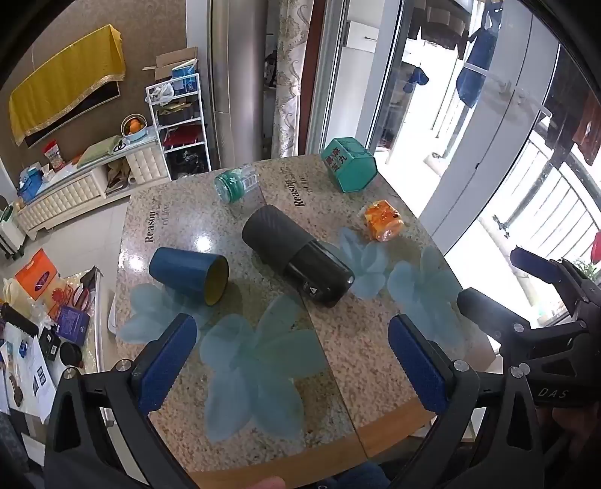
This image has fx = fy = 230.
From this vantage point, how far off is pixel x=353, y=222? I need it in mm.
465 millimetres
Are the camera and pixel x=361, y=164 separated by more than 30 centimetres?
yes
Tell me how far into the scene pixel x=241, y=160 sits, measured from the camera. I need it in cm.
154.8 centimetres
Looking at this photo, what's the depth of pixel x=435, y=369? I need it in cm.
6.7 centimetres
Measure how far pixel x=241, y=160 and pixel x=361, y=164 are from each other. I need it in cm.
130.1 centimetres
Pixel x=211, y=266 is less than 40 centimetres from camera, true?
yes
